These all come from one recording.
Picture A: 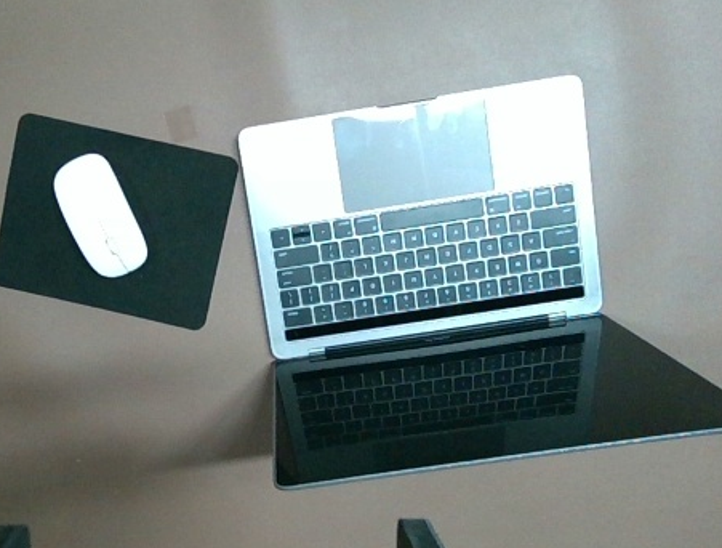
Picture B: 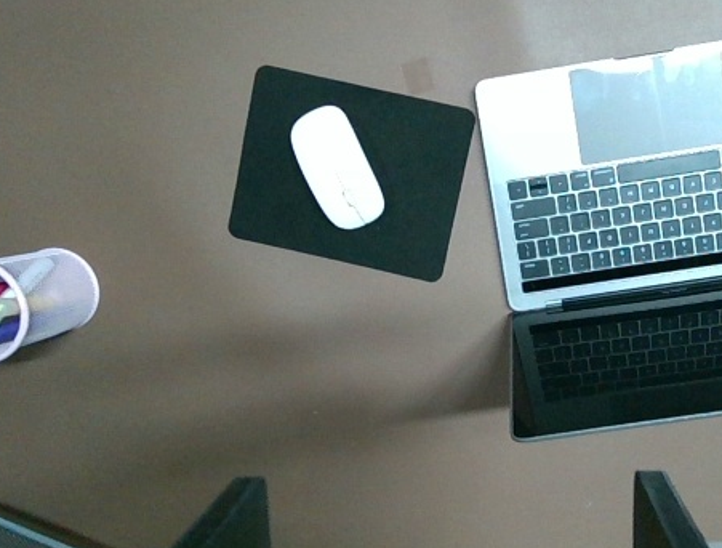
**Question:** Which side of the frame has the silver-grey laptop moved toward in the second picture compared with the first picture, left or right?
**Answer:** Right.

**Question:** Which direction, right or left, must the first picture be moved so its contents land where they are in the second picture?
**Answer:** Right.

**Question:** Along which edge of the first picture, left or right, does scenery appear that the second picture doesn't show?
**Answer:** Right.

